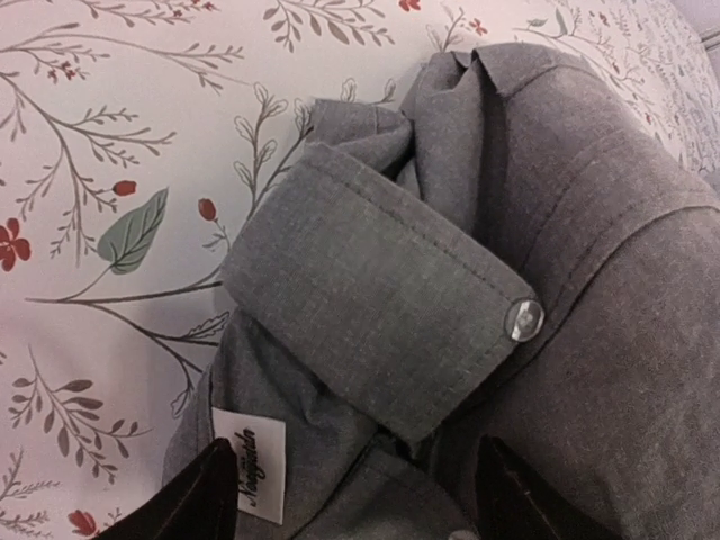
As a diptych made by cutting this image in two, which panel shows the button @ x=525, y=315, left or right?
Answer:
right
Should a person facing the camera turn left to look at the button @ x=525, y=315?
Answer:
yes
